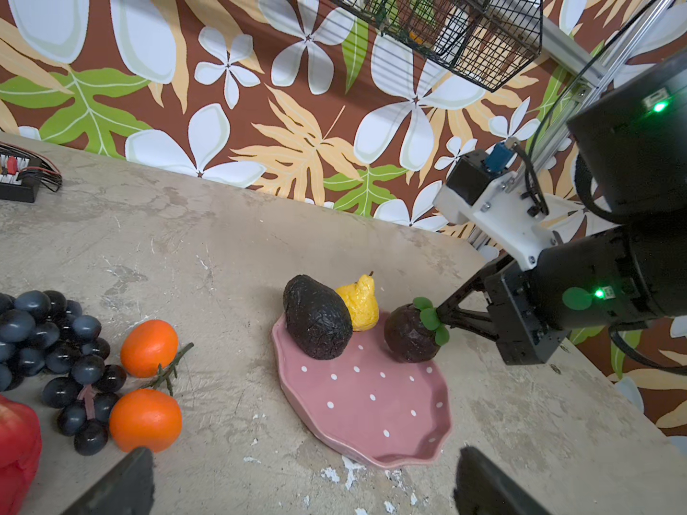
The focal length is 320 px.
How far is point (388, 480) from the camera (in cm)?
27.0
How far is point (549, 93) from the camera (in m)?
0.676
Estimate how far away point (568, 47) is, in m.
0.589
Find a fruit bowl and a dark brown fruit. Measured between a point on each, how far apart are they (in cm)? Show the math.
Fruit bowl: pixel (369, 402), depth ≈ 31.0 cm
Dark brown fruit: pixel (408, 336), depth ≈ 33.7 cm
Offset across the image ≈ 7.1 cm
Depth offset = 33.7 − 31.0 = 2.7 cm
Distance = √(offset across the image² + depth offset²) = √(7.1² + 2.7²) = 7.6 cm
